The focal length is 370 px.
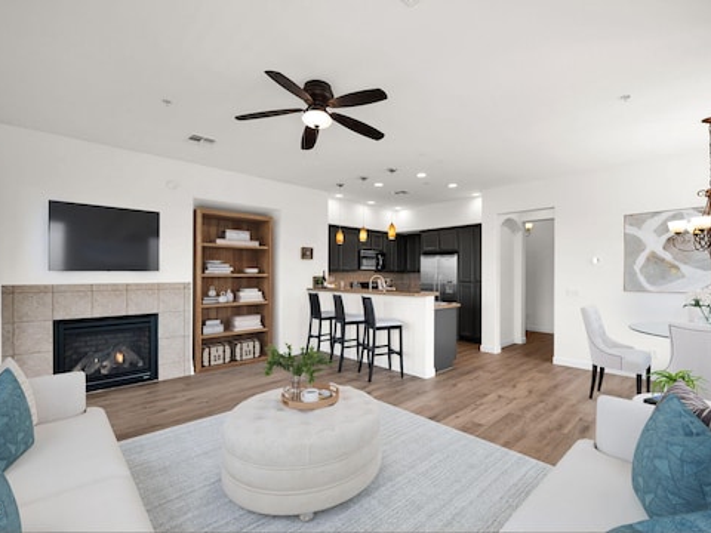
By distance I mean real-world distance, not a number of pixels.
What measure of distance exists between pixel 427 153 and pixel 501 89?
1.50 m

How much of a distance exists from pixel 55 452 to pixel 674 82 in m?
4.26

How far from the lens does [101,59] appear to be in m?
2.55

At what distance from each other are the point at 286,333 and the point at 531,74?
4523 millimetres

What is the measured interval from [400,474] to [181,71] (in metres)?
3.03

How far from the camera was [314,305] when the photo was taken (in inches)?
206

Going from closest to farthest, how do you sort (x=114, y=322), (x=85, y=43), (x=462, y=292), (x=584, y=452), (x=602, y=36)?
(x=584, y=452)
(x=602, y=36)
(x=85, y=43)
(x=114, y=322)
(x=462, y=292)

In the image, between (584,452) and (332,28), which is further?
(332,28)

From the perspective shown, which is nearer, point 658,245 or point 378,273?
point 658,245

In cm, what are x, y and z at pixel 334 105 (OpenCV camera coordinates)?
(-13, -108, 251)

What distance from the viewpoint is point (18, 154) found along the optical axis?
149 inches

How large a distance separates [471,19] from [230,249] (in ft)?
14.9

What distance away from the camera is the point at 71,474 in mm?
1670

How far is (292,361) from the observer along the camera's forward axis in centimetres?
234

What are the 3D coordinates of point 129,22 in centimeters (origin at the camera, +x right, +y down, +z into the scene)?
(-124, -135, 216)

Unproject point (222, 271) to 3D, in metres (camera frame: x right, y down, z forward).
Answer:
(-1.79, 0.07, 5.23)

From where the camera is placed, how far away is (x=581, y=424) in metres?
2.95

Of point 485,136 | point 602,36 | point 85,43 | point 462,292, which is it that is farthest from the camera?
point 462,292

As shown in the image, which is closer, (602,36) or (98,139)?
(602,36)

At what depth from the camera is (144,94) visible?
9.82 ft

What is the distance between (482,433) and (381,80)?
9.06 ft

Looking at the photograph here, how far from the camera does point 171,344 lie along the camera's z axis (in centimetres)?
465

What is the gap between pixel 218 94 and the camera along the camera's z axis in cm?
294
